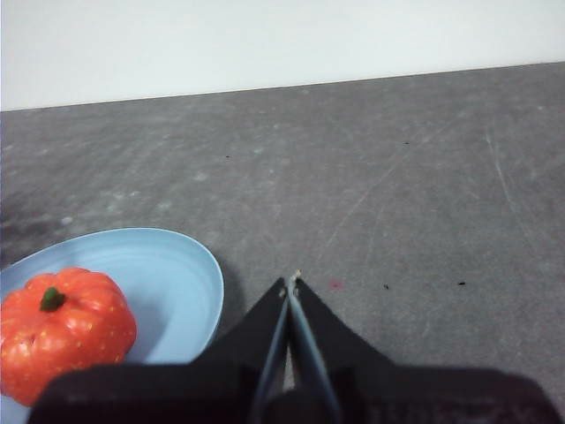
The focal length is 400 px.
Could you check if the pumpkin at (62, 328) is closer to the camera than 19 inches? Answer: Yes
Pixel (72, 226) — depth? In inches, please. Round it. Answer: It's 16 inches away.
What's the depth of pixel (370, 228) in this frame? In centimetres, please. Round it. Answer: About 35 centimetres.
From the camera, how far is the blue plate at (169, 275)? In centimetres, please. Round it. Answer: Around 32 centimetres.
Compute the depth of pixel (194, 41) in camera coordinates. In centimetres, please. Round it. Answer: Its depth is about 71 centimetres.
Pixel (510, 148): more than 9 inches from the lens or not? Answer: Yes
